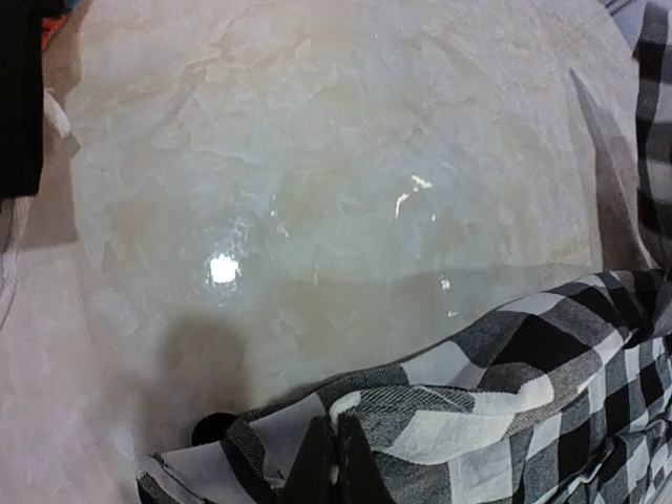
The spot at (149, 196) nearer to the lens than the spot at (349, 134)?
Answer: Yep
So how far away from us is the spot at (293, 144) in this picture? (in metres) Answer in a sentence.
Answer: Seen from the camera, the spot at (293, 144) lies at a depth of 0.176 m.
Is the camera more than 0.08 m away from the spot at (307, 250)?
Answer: Yep
How far is the spot at (349, 134) to the spot at (307, 250)? (in metres) Answer in a sentence.
Answer: A string stretched from the spot at (349, 134) to the spot at (307, 250) would measure 0.068 m.
What's the distance to the spot at (246, 408) from the camera position? (in metres) Answer in a sentence.
Answer: The picture puts the spot at (246, 408) at a depth of 0.144 m.
Tell me how far it is between the spot at (293, 144) and the spot at (82, 54). (in metres) Answer in a sentence.
Answer: The distance of the spot at (293, 144) from the spot at (82, 54) is about 0.136 m.
